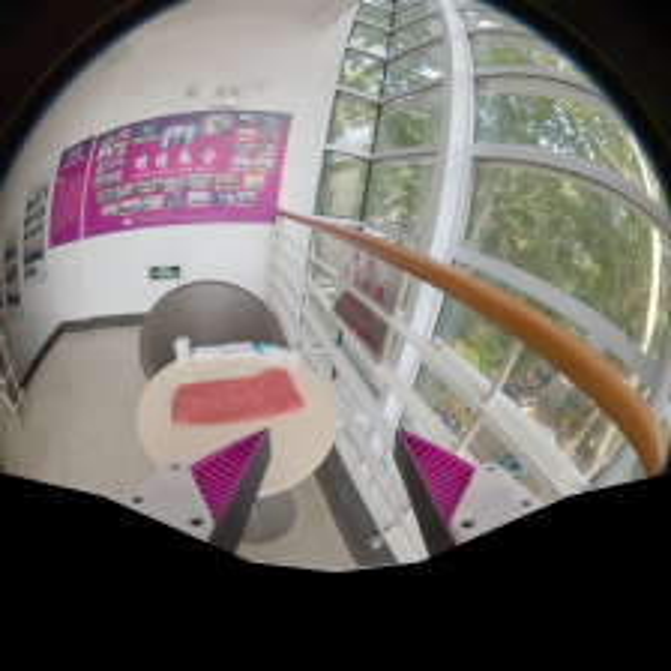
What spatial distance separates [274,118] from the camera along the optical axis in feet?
5.887

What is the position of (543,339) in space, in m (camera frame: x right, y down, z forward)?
(0.288, 0.008, 0.277)

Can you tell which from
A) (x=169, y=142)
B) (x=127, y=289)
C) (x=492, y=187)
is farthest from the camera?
(x=127, y=289)

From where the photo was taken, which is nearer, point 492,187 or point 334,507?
point 334,507

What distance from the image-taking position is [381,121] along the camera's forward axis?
2.156 meters

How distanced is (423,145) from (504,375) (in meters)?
2.238

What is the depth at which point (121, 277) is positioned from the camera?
77.51 inches

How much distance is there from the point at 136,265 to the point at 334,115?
2585mm

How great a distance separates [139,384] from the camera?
155.4 centimetres

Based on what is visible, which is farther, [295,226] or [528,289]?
[295,226]

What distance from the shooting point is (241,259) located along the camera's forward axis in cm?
243.4

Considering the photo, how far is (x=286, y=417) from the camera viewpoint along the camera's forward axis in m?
0.670

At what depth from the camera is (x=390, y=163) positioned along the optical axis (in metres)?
2.225

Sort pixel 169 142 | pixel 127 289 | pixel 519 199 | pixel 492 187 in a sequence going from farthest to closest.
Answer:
1. pixel 127 289
2. pixel 169 142
3. pixel 492 187
4. pixel 519 199

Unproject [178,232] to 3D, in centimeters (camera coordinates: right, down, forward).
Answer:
(-151.3, -98.3, 204.2)

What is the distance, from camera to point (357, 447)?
889mm

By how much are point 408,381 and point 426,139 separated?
2.147 metres

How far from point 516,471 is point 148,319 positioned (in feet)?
7.500

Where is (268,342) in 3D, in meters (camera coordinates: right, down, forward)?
(-0.374, 0.046, 1.416)

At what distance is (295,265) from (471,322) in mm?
1336

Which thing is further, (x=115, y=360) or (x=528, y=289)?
(x=115, y=360)

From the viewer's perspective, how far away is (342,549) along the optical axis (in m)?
0.930

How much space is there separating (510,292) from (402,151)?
1646mm
